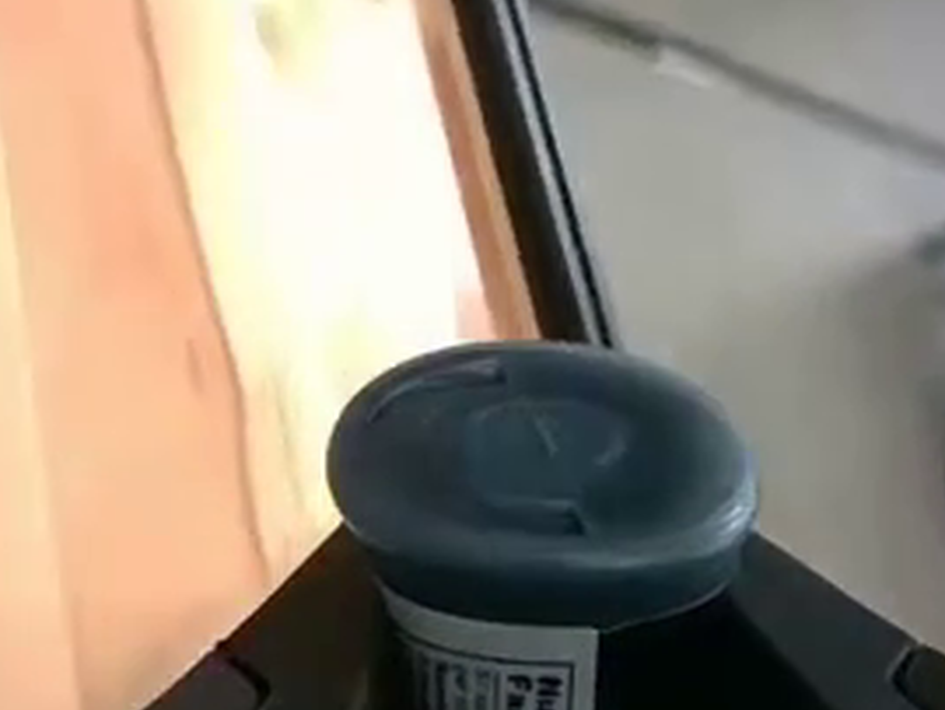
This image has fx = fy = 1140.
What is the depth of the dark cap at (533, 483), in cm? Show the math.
Physical size ≈ 3.1 cm
Edge pixels: (329, 473), (755, 495)
Size in pixels = √((755 - 329)² + (495 - 473)²) = 427 px
Depth = focal length × physical size / size in pixels = 1140 × 3.1 / 427 = 8.3 cm
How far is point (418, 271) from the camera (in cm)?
37.2
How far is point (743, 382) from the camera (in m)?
2.109
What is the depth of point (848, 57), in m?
2.956
